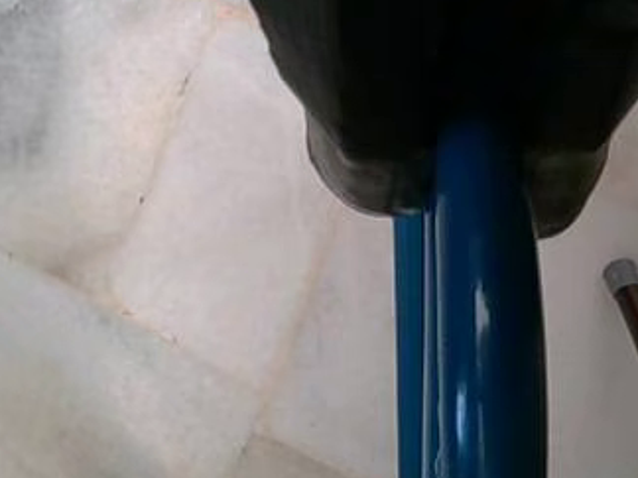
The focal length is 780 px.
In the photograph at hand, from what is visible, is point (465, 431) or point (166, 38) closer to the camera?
point (465, 431)

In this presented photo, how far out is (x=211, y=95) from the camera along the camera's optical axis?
2.045ft

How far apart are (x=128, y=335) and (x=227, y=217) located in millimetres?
117

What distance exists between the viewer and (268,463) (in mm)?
603

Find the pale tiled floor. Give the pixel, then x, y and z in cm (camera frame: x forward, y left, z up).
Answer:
(46,260), at (64.0, 20.6, -1.7)

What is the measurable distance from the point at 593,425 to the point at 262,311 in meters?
0.26

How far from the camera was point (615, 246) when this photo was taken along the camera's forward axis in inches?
22.13

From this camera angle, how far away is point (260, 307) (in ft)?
2.00

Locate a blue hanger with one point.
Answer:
(477, 455)

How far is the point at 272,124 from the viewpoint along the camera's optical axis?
61.5 cm

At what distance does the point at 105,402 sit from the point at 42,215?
0.496 ft

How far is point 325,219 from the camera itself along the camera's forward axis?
60.4cm

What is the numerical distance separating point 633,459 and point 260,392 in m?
0.28

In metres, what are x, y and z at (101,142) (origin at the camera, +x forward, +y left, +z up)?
(0.636, 0.164, 0.073)

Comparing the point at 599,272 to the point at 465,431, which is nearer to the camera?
the point at 465,431

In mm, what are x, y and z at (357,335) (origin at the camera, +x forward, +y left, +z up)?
(596, -30, -73)

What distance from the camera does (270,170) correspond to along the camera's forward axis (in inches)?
24.15

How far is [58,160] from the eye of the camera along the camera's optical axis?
0.64 m
